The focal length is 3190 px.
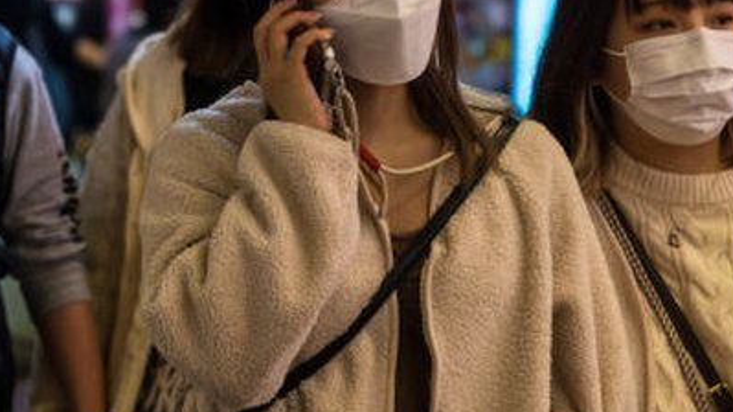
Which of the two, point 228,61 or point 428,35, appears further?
point 228,61

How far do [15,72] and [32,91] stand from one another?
0.04 meters

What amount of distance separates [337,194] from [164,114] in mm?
1942

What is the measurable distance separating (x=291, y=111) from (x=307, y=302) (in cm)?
27

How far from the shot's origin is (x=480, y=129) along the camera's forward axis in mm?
4092

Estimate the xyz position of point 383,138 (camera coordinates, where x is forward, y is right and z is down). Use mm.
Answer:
(4116, 21, -87)

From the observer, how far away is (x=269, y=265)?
3865 millimetres

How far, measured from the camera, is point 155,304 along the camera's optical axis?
157 inches

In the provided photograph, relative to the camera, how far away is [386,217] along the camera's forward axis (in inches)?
160

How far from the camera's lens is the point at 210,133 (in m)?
4.12

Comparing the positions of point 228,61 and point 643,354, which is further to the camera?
point 228,61

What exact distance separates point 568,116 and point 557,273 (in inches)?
18.0

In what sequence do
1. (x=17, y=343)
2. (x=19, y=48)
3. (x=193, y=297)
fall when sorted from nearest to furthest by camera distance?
1. (x=193, y=297)
2. (x=19, y=48)
3. (x=17, y=343)

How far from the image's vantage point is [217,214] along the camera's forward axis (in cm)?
406

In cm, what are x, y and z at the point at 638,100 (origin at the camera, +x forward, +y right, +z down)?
(435, 37, -14)

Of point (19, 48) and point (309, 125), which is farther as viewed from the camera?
point (19, 48)

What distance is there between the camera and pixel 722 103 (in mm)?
4325

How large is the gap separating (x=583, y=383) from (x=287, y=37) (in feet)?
1.89

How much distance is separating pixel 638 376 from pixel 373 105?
53 centimetres

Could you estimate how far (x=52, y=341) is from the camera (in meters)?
5.68

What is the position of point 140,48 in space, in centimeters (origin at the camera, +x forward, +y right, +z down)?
(611, -43, -30)

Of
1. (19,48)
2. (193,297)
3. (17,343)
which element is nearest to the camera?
(193,297)

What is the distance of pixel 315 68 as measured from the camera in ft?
13.3
